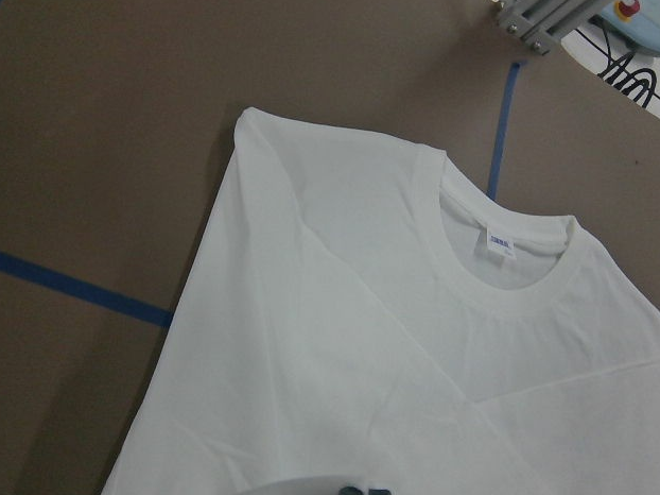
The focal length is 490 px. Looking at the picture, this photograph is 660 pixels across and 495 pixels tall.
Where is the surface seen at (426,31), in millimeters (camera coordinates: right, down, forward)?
(89, -201, 461)

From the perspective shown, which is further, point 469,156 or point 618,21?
point 618,21

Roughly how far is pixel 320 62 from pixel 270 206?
136 mm

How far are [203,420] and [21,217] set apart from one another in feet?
0.526

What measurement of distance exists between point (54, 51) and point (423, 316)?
0.316 m

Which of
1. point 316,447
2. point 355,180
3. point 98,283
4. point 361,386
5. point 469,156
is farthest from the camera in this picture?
point 469,156

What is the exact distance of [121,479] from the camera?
0.275 meters

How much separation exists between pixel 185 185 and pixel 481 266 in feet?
0.820

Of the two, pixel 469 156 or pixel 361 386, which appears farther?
pixel 469 156

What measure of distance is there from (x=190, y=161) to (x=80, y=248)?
0.091 metres

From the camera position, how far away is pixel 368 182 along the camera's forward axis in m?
0.395

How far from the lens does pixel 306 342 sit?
1.115ft

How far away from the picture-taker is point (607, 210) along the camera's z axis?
50.9 centimetres

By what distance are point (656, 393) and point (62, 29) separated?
58.4 cm

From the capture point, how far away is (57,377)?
276 mm

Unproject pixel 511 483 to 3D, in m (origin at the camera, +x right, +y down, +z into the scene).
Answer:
(0.140, 0.182, 0.378)

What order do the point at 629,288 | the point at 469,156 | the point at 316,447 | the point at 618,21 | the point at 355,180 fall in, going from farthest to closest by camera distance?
the point at 618,21 → the point at 629,288 → the point at 469,156 → the point at 355,180 → the point at 316,447

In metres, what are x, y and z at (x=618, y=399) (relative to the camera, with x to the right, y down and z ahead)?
(0.262, 0.139, 0.446)

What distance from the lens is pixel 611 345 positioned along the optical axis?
0.463 meters

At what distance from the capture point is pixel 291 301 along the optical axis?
344mm

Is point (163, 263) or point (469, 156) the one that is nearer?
point (163, 263)

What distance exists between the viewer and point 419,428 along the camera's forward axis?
35.9cm

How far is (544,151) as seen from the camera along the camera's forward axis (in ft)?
1.610
